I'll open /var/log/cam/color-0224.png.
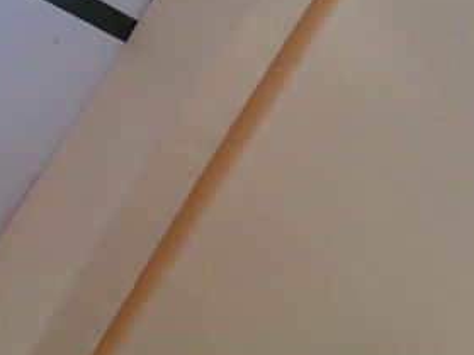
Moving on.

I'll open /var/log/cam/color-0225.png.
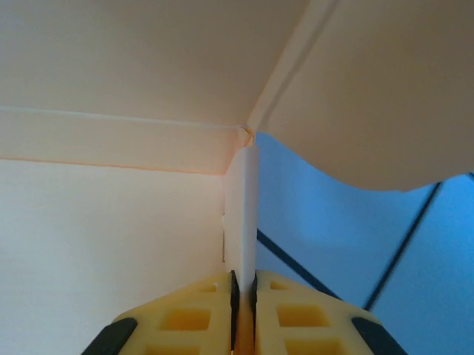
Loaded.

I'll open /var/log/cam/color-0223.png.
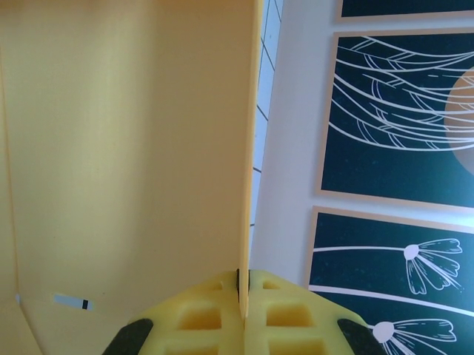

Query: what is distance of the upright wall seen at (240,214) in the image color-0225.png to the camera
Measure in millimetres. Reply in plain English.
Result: The range from the camera to the upright wall seen at (240,214) in the image color-0225.png is 84 mm.
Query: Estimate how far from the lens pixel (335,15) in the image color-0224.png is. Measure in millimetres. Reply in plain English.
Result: The estimated depth of pixel (335,15) in the image color-0224.png from the camera is 75 mm.
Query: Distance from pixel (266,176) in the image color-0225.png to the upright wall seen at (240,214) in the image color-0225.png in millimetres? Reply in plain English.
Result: The distance separating the upright wall seen at (240,214) in the image color-0225.png and pixel (266,176) in the image color-0225.png is roughly 50 mm.
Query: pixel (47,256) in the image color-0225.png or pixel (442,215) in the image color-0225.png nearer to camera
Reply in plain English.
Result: Weighing pixel (47,256) in the image color-0225.png against pixel (442,215) in the image color-0225.png for camera distance, the nearer is pixel (47,256) in the image color-0225.png.
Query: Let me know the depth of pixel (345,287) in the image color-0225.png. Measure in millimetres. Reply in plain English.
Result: Pixel (345,287) in the image color-0225.png has a depth from the camera of 128 mm.
